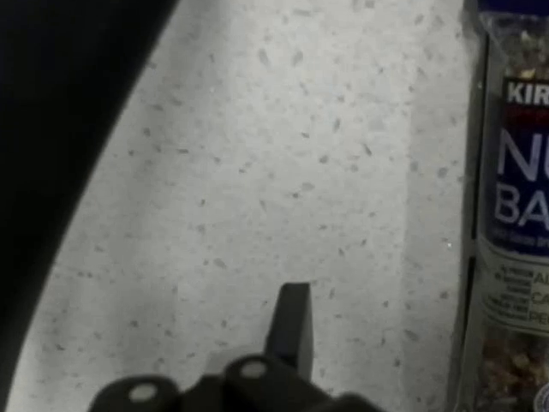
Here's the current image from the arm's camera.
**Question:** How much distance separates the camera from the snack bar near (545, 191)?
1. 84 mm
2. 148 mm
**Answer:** 2

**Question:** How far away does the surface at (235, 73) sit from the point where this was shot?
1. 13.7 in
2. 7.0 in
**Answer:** 2

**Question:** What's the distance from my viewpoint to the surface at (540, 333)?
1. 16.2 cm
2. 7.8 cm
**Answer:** 1

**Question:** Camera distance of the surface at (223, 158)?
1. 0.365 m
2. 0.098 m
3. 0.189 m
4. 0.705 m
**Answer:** 3

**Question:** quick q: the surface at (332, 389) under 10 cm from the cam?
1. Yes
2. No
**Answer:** 2

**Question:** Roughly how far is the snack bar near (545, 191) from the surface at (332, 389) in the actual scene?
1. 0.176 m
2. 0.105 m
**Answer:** 2

